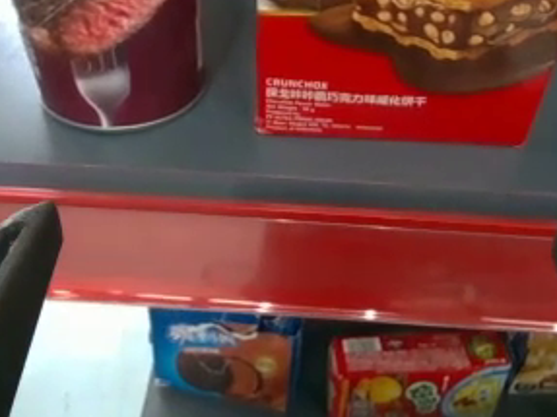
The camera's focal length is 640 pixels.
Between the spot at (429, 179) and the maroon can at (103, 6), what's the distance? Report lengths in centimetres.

about 12.1 centimetres

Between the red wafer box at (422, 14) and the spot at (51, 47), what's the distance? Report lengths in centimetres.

about 12.2 centimetres

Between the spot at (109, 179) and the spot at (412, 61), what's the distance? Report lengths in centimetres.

about 10.9 centimetres

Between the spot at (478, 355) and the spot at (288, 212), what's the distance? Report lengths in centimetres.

about 38.3 centimetres

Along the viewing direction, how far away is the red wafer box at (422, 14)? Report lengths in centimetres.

about 20.1 centimetres

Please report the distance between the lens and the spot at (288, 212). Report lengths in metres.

about 0.214 metres

